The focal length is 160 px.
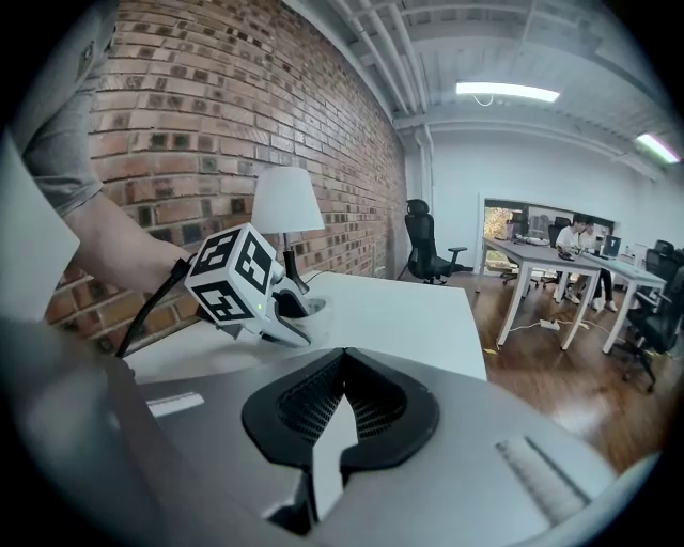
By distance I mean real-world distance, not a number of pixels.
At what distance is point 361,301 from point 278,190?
349 mm

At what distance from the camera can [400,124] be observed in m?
1.831

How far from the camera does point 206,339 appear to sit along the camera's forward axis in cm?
27.6

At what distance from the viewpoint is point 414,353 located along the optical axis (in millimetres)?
233

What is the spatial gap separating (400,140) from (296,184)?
10.064 feet

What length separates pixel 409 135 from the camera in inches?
84.90

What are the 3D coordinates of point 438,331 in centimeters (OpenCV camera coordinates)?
(18.2, 11.7, 27.2)

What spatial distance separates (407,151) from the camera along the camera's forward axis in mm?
2481

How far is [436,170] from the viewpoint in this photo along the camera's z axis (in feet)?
7.644

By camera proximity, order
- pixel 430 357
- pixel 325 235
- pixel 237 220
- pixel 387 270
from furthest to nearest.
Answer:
pixel 387 270
pixel 325 235
pixel 237 220
pixel 430 357

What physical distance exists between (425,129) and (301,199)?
270.8cm

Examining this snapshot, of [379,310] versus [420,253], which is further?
[420,253]

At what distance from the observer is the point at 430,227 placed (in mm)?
1427

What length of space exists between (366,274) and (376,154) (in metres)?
1.149

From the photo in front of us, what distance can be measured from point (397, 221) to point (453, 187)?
1396 millimetres

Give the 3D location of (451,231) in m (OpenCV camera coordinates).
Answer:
(1.953, -0.714, 2.557)

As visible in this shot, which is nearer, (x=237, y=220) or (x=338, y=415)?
(x=338, y=415)

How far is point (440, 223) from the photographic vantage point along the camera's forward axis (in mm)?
2601

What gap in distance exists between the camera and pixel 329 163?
0.750 meters

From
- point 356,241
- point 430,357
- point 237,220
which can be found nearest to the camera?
point 430,357

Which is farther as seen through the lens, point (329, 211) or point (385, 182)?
point (385, 182)

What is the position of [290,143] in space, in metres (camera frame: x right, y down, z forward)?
(-0.210, -0.501, 0.522)

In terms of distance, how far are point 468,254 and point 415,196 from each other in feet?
4.835
